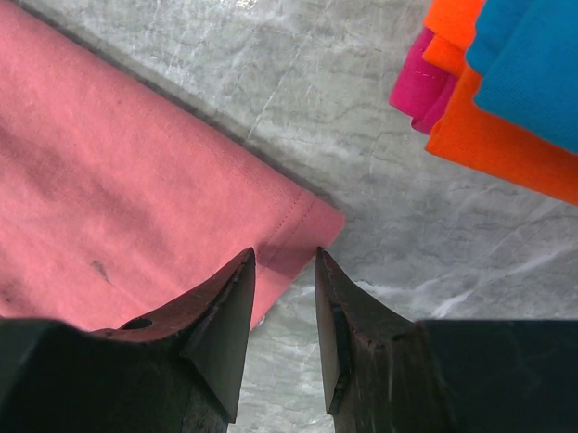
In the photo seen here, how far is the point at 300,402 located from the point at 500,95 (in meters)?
0.193

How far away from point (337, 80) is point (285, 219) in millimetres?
59

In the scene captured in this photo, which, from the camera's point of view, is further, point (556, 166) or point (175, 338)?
point (556, 166)

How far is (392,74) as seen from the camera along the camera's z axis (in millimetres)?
129

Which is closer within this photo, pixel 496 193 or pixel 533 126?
pixel 533 126

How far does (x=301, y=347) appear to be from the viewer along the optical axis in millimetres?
192

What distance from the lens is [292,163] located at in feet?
0.488

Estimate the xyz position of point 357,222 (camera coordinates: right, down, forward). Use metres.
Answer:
(0.029, 0.003, 0.156)

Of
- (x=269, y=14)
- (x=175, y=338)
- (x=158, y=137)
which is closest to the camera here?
(x=175, y=338)

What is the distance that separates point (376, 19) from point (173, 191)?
10.4 centimetres

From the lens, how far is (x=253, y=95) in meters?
0.139

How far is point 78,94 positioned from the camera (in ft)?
0.478

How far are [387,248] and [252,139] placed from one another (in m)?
0.074

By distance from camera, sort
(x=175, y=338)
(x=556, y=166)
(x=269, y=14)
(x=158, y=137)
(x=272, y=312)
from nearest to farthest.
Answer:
(x=175, y=338)
(x=556, y=166)
(x=269, y=14)
(x=158, y=137)
(x=272, y=312)

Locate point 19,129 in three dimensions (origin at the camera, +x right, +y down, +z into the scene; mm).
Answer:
(-115, -37, 155)

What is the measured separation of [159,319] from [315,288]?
0.325ft

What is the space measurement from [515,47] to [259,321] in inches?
6.14

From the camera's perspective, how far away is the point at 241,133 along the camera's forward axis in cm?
14.6

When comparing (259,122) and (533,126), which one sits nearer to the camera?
(533,126)

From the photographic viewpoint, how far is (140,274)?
0.576ft

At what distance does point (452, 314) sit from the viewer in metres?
0.170

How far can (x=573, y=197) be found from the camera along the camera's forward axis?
0.100m

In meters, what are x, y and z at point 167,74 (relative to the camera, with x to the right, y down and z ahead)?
(-0.047, -0.055, 0.141)
